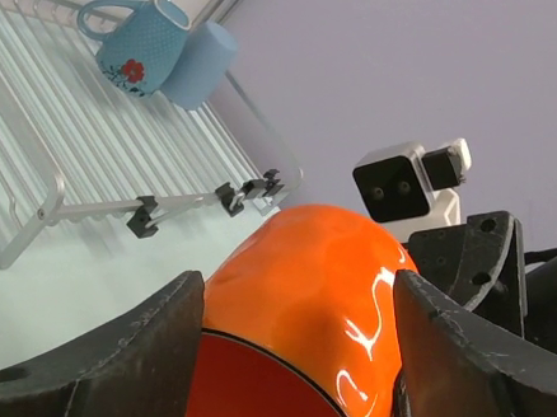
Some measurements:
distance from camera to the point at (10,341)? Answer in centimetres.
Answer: 36.4 cm.
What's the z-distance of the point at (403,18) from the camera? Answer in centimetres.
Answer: 74.0 cm.
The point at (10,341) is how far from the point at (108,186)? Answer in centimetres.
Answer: 21.9 cm.
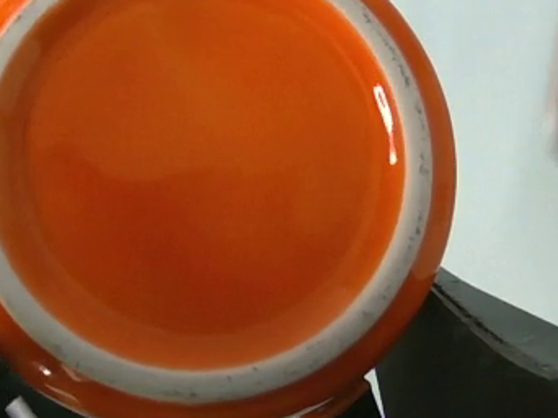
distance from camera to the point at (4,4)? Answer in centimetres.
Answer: 9.0 cm.
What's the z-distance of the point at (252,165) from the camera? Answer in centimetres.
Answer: 9.9 cm.
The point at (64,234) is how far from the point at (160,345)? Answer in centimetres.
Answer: 2.2 cm.
